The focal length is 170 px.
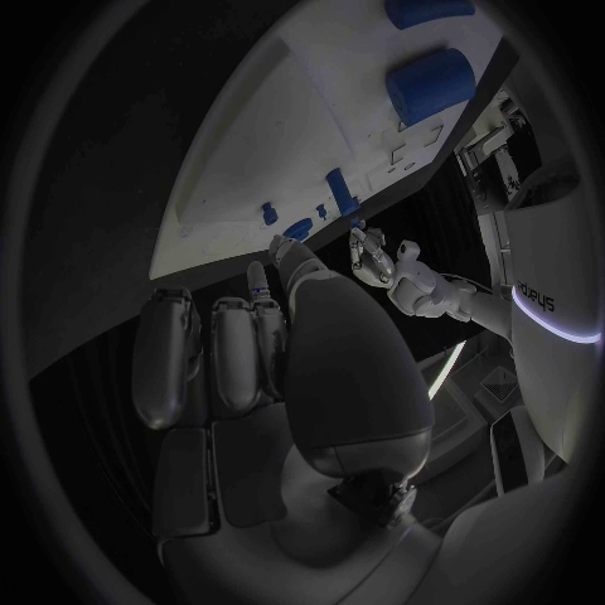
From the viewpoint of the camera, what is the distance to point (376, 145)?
0.150 m

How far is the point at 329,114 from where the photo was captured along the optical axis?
0.077 metres

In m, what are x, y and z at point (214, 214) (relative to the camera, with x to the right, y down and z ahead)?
(-0.065, -0.054, 0.115)

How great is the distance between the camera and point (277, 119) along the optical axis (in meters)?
0.067

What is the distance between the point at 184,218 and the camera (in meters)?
0.096

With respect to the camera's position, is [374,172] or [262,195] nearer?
[262,195]

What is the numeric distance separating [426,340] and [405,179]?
125.3 centimetres

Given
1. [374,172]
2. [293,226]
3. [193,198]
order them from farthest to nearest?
[293,226]
[374,172]
[193,198]

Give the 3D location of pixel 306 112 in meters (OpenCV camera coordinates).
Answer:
(0.005, -0.083, 0.071)

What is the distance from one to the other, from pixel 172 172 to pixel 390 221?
4.773ft

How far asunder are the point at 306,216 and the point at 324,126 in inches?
7.95

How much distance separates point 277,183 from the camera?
0.125 m

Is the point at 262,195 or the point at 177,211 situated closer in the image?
the point at 177,211

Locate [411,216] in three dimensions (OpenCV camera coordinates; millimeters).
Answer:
(912, -553, 1124)

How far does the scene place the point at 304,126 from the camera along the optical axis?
80 mm

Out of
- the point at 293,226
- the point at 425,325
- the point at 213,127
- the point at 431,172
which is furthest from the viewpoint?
the point at 425,325

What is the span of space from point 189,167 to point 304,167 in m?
0.085

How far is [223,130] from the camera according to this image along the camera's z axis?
62mm

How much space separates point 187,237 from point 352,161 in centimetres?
17.6

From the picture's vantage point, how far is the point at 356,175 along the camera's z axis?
20.9 cm

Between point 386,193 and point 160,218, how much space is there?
0.484 m

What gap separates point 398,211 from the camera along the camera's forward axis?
1158mm
